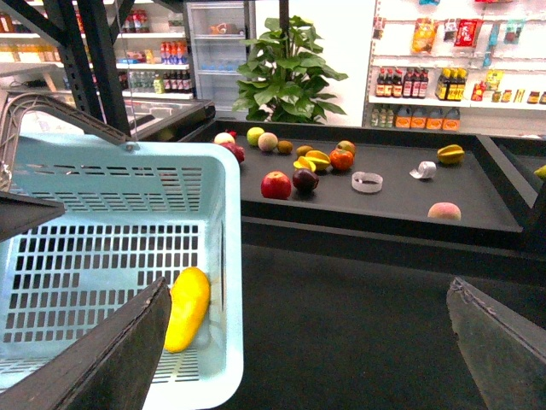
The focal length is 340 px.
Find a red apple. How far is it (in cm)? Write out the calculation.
Pixel: (275, 183)
Opposite edges: (261, 185), (291, 185)
Apparent span = 291 - 261 = 30 px
Physical span: about 9.1 cm
Distance from the camera = focal length * physical span / apparent span = 340 * 9.1 / 30 = 103.1 cm
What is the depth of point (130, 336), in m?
0.079
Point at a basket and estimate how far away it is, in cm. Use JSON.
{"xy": [154, 208], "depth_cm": 53.7}
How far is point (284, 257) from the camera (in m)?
0.811
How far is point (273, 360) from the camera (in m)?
0.574
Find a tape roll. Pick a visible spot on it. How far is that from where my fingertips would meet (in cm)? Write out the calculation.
Where the fingertips would meet: pixel (299, 285), depth: about 10.0 cm
Tape roll: pixel (367, 183), depth: about 112.5 cm
Ahead = object depth - fingertip depth = 112.5 - 10.0 = 102.5 cm
Right of the fingertips: about 30.3 cm
Down from the fingertips: about -10.9 cm
Total distance = sqrt(ahead^2 + right^2 + down^2) = sqrt(102.5^2 + 30.3^2 + (-10.9)^2) = 107.4 cm
